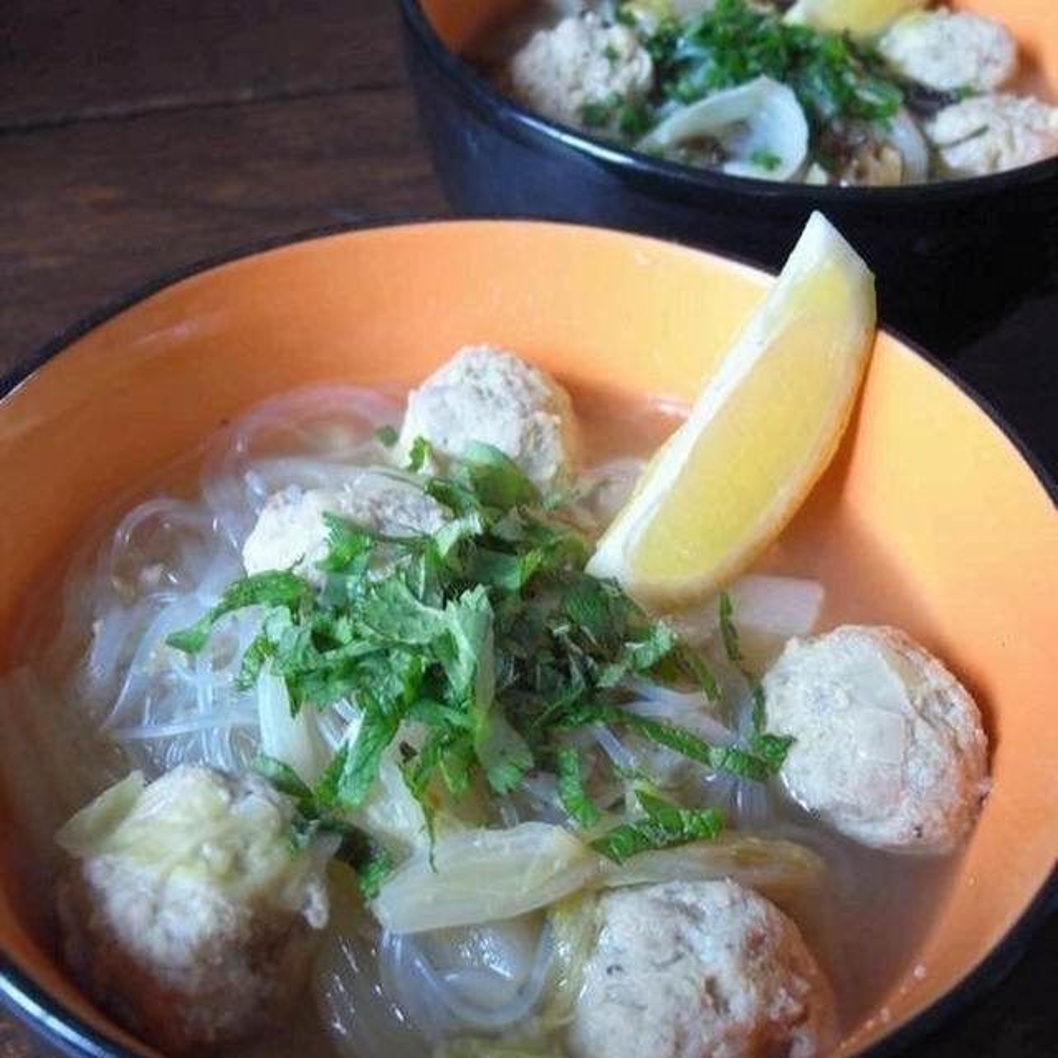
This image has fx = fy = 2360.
(1) Would a ruler show the green herb garnish at pixel [470, 660] as wider than 30 mm?
Solution: yes
(2) the meatball at pixel [189, 908] how wide
[mm]
Solution: 37 mm
(3) What's the distance from my viewpoint to the lemon wedge at pixel [749, 432]? [mm]
Solution: 362 mm
